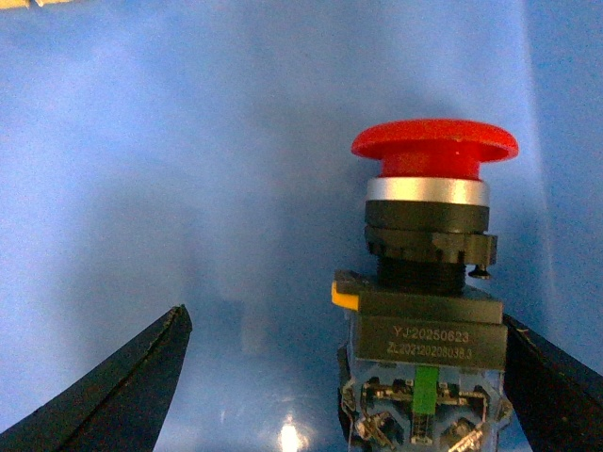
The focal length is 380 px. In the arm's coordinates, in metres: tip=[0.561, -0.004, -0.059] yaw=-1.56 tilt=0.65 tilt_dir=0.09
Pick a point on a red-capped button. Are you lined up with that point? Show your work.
Red-capped button: at (432, 245)
Where the gripper would land if it went straight down: (334, 310)
Offset right in the picture ≈ 0.019 m
Offset up in the picture ≈ 0.016 m
Picture right, in the arm's axes = (cos(yaw), sin(yaw)) = (cos(-1.56), sin(-1.56)) = (0.011, -1.000)
Picture up, in the arm's axes = (-sin(yaw), cos(yaw)) = (1.000, 0.011)
Move = offset right * picture right + offset up * picture up = 0.019 * (0.011, -1.000) + 0.016 * (1.000, 0.011) = (0.016, -0.019) m
Goal = tip + move = (0.561, -0.004) + (0.016, -0.019) = (0.577, -0.023) m
Length of the move = sqrt(0.016^2 + (-0.019)^2) = 0.025 m
Lined up (within 0.02 m)? 0.025 >= 0.02, so no
